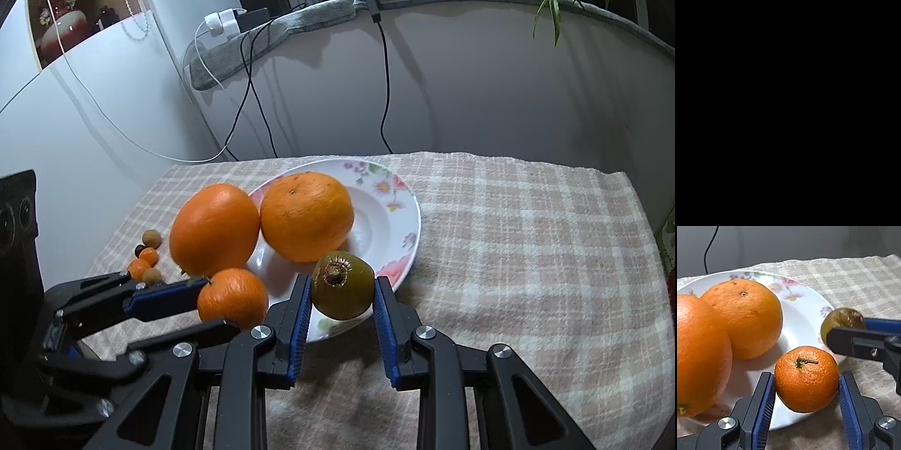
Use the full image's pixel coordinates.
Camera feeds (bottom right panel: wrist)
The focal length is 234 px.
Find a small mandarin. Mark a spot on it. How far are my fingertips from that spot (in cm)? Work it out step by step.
Where the fingertips would meet: pixel (807, 379), depth ≈ 13.1 cm
Small mandarin: pixel (806, 379), depth ≈ 11.1 cm
Forward = object depth − fingertip depth = 11.1 − 13.1 = -2.0 cm
Right of the fingertips ≈ 0.0 cm
Down from the fingertips ≈ -0.6 cm
Total distance = √(forward² + right² + down²) = √((-2.0)² + 0.0² + (-0.6)²) = 2.1 cm
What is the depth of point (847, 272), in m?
0.36
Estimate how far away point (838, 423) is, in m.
0.18
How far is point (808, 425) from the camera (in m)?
0.17
